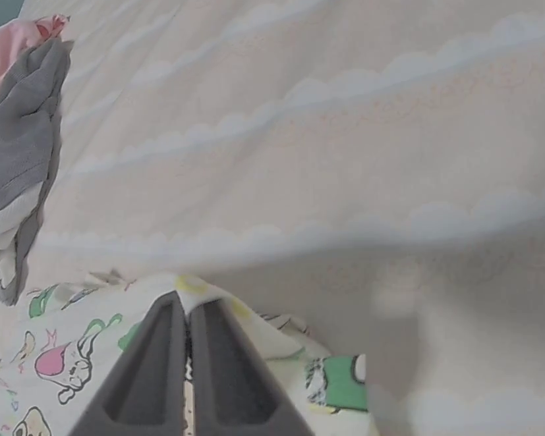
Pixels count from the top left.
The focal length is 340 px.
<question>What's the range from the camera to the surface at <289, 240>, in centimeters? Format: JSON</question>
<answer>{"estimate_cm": 18.1}</answer>
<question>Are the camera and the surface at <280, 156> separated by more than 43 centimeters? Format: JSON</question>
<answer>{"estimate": false}</answer>
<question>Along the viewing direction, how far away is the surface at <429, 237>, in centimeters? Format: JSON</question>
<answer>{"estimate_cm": 14.7}</answer>
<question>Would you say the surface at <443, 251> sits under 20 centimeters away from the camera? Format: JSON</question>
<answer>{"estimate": true}</answer>
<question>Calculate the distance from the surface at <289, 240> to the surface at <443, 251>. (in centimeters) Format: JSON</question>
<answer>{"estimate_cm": 7.3}</answer>
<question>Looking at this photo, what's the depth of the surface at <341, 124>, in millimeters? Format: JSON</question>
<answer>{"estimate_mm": 175}</answer>
